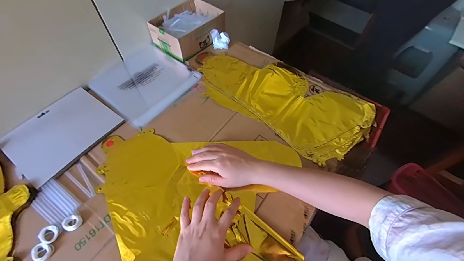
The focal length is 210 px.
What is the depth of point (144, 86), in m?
0.53
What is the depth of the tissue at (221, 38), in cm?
59.7
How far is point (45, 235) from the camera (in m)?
0.33
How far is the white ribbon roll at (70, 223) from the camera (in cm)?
34.6
